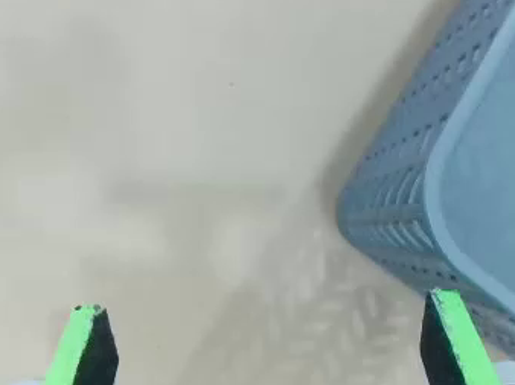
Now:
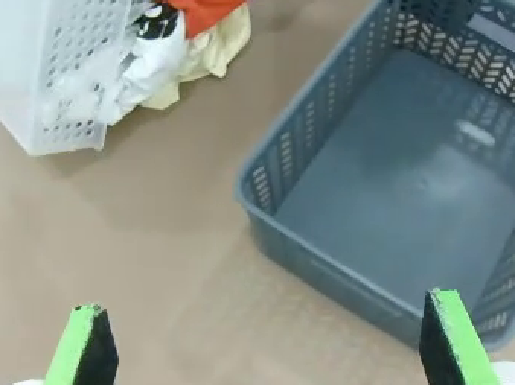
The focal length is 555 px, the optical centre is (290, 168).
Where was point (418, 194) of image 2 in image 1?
out of view
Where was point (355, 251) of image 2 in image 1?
[499, 235]
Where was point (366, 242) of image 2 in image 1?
out of view
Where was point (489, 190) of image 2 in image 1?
out of view
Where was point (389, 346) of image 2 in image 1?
out of view
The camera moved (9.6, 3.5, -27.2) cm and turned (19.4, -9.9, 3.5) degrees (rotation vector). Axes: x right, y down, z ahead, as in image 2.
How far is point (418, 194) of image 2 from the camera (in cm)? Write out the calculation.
Match in image 1: out of view, so can't triangulate
Depth by eye: about 51.8 cm
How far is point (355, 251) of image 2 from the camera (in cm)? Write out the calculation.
Match in image 1: (499, 235)
Lens distortion: too large to triangulate
Depth by eye: about 49.3 cm
